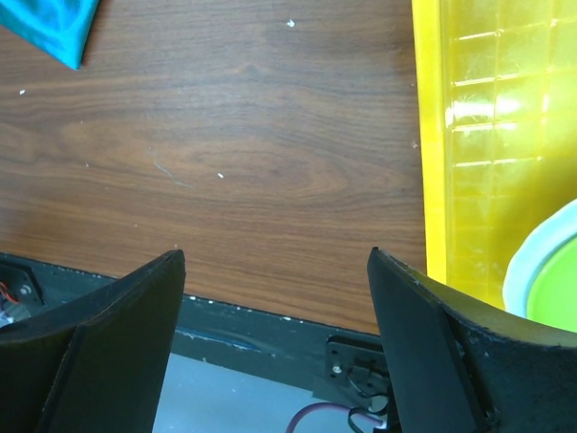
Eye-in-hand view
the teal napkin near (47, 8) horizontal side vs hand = left
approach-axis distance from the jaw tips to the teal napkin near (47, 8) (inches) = 9.3
